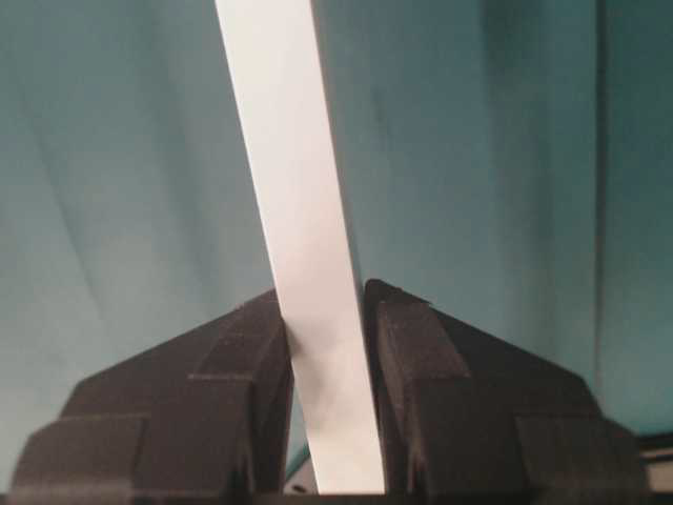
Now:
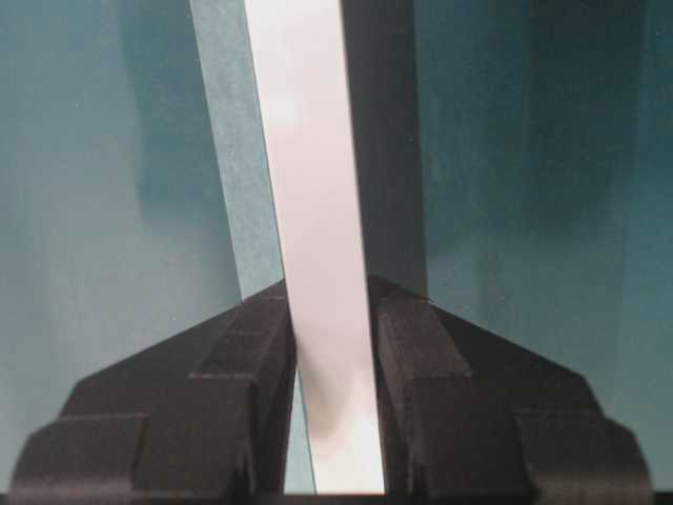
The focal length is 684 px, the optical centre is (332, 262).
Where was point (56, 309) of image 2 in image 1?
[193, 137]
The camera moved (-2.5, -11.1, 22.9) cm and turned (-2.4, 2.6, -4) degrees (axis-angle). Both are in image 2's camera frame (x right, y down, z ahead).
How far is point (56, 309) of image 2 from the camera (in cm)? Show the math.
In image 1: (193, 137)
Lens distortion: small
Without the rotation = (193, 137) rotated by (2.4, -2.6, 4) degrees = (169, 95)
Shift in y = 95 - 309 = -214 px
Pixels from centre = 95 - 262 = -167 px
Depth = (focal length * move down - pixels from centre * move ahead) / shift = (684 * (-11.1) - (-167) * 22.9) / (-214) = (-7592.4 - (-3824.3)) / (-214) = -3768.1 / (-214) = 17.6 cm
